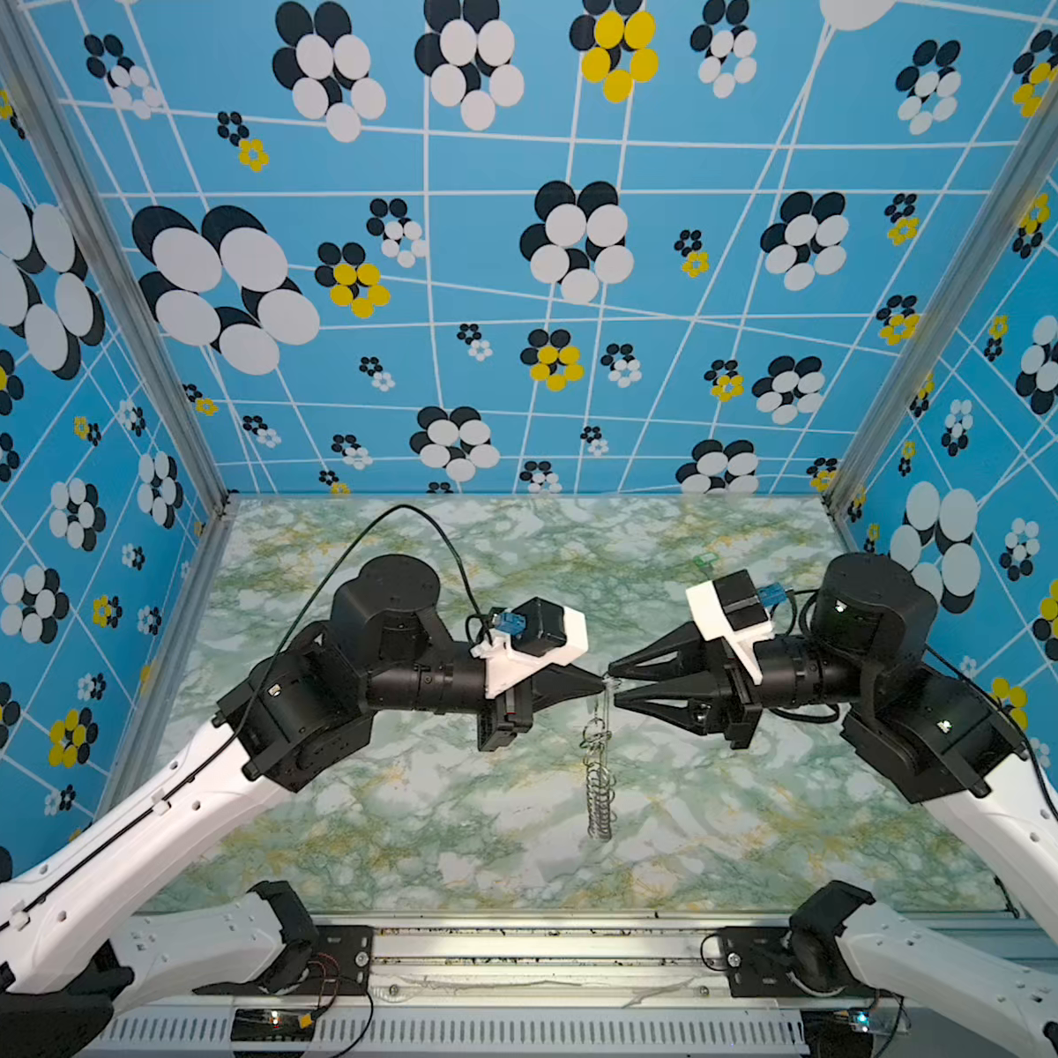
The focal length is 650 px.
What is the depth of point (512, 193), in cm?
85.8
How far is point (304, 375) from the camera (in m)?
1.061
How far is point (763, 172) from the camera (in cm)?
83.4
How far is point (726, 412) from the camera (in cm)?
112.0
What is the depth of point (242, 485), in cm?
124.2
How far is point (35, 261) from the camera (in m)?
0.789
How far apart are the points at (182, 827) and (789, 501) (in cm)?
114.9
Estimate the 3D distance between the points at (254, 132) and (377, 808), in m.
0.871
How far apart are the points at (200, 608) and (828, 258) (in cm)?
110.1
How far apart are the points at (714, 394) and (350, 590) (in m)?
0.875
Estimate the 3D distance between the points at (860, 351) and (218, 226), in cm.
96.9
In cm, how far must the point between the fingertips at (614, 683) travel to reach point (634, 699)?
2.3
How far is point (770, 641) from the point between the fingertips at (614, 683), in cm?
12.7
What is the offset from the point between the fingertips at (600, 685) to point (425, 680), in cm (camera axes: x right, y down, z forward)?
-14.0, -1.5, -5.6
